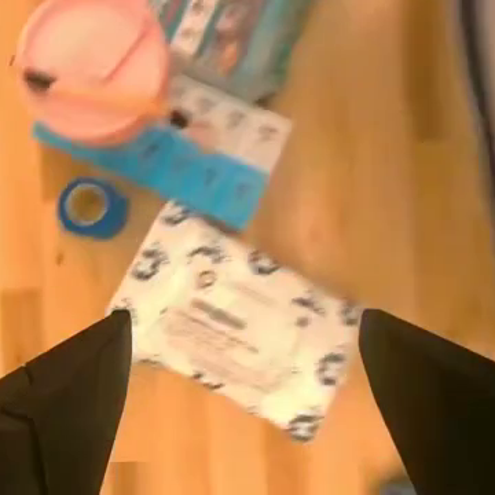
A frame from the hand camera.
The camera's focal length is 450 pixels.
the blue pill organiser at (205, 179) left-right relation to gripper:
Left
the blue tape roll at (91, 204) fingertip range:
256 millimeters
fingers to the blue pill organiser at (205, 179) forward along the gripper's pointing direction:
245 millimeters
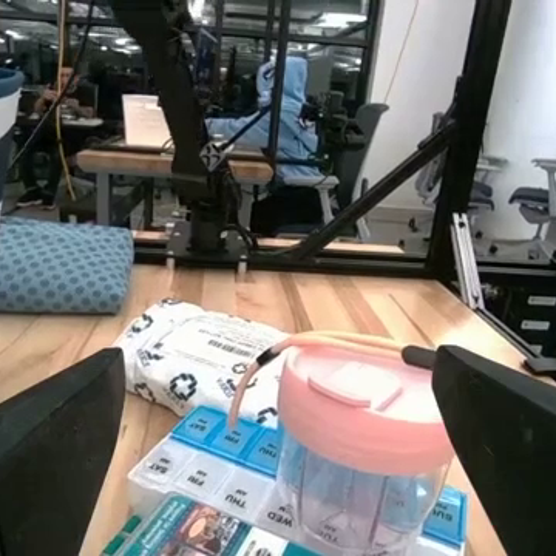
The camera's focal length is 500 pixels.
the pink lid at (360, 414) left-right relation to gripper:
Right
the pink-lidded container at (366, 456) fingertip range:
118 millimeters
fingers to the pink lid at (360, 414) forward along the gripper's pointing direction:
79 millimeters
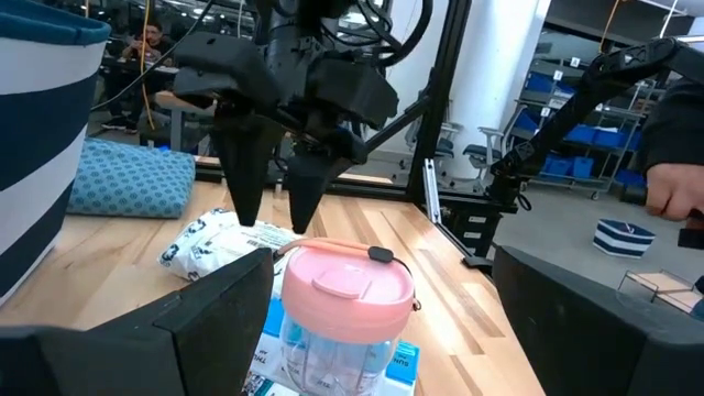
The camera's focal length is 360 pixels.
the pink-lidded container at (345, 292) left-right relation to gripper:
Left
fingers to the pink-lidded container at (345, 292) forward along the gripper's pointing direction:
77 millimeters
